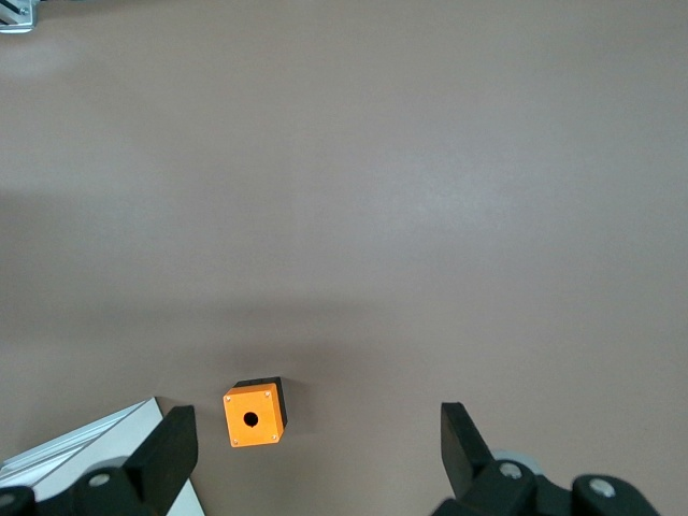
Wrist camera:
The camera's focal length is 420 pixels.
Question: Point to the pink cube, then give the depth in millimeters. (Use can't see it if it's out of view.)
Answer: can't see it

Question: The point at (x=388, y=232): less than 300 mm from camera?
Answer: No

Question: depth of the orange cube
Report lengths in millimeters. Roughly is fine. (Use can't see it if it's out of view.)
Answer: 597 mm

